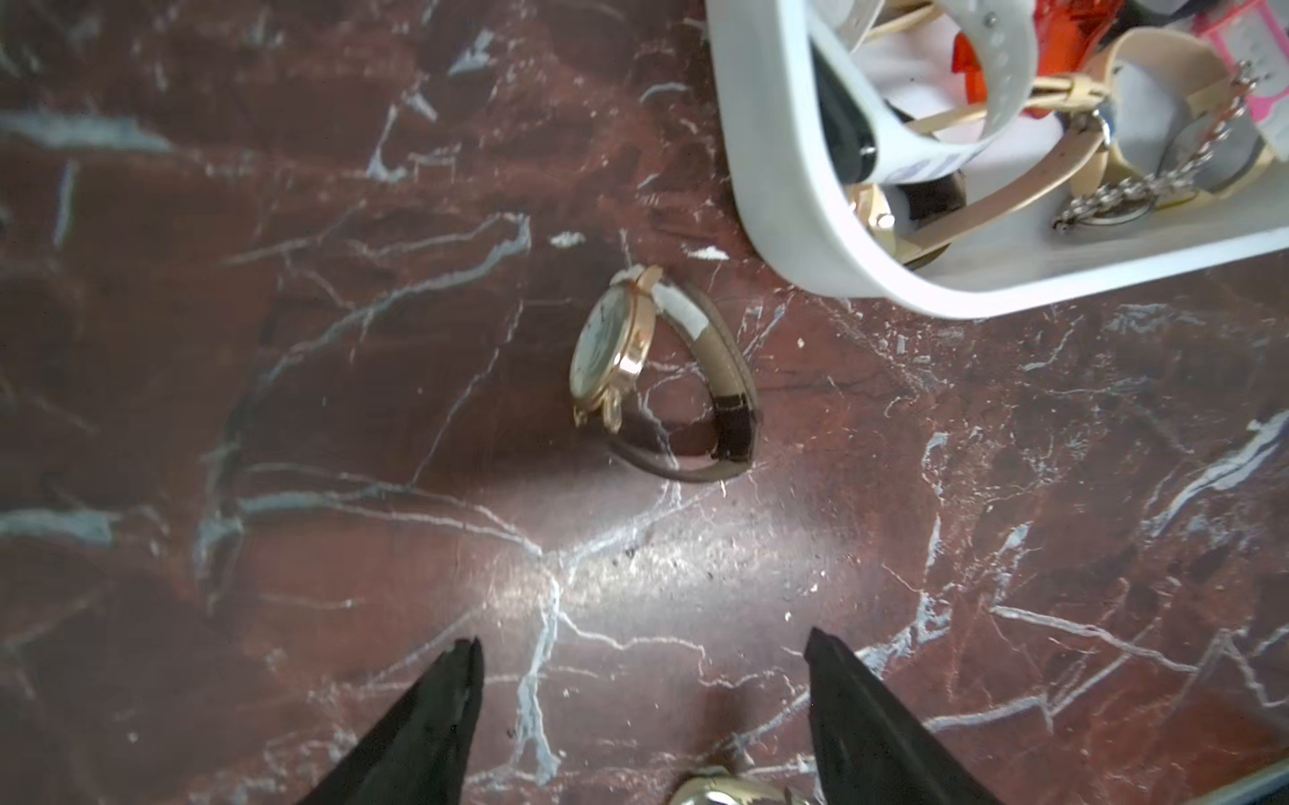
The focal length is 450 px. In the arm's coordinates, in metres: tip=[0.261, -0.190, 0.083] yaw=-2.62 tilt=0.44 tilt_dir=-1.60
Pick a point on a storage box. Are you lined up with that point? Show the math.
Storage box: pixel (789, 210)
Where the gripper would land: (597, 530)
Offset right in the image: about 0.043 m
Offset up in the image: about 0.092 m
Image right, in the arm's axes = (cos(yaw), sin(yaw)) = (cos(-2.62), sin(-2.62)) = (-0.867, -0.498)
Image up, in the arm's axes = (-sin(yaw), cos(yaw)) = (0.498, -0.867)
Move = offset right * image right + offset up * image up = 0.043 * (-0.867, -0.498) + 0.092 * (0.498, -0.867) = (0.009, -0.101) m
Target = tip + move = (0.261, -0.190) + (0.009, -0.101) = (0.270, -0.291) m
Length of the move = sqrt(0.009^2 + (-0.101)^2) = 0.101 m
Lined up (within 0.02 m)? 0.101 >= 0.02, so no
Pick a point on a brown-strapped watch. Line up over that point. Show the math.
Brown-strapped watch: pixel (656, 376)
Where the gripper would land: (597, 530)
Offset right in the image: about 0.021 m
Offset up in the image: about 0.051 m
Image right, in the arm's axes = (cos(yaw), sin(yaw)) = (cos(-2.62), sin(-2.62)) = (-0.867, -0.498)
Image up, in the arm's axes = (-sin(yaw), cos(yaw)) = (0.498, -0.867)
Move = offset right * image right + offset up * image up = 0.021 * (-0.867, -0.498) + 0.051 * (0.498, -0.867) = (0.007, -0.055) m
Target = tip + move = (0.261, -0.190) + (0.007, -0.055) = (0.268, -0.245) m
Length of the move = sqrt(0.007^2 + (-0.055)^2) = 0.055 m
Already lined up (within 0.02 m)? 0.055 >= 0.02, so no
